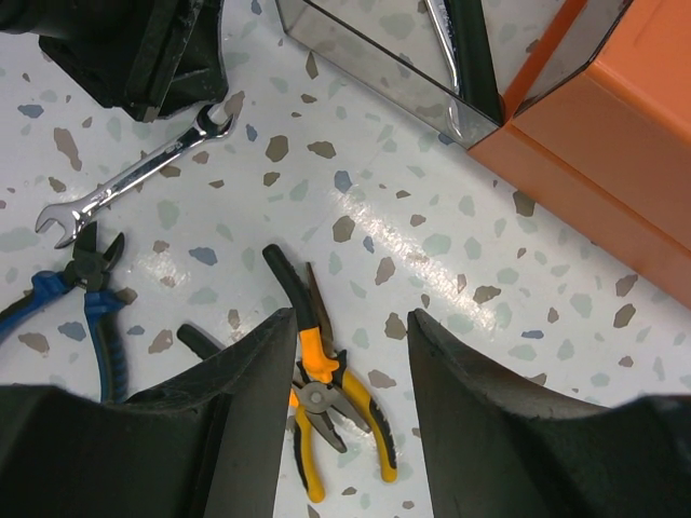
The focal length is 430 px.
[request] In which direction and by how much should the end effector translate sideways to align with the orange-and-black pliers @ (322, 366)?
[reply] Around 0.7 inches to the left.
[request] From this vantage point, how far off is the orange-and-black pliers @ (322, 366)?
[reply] 10.7 inches or so.
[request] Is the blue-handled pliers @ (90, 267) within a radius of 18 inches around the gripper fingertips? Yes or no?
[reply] yes
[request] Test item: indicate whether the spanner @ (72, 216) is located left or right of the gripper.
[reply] I'd say left.
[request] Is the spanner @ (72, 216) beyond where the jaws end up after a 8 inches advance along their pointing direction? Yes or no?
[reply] no
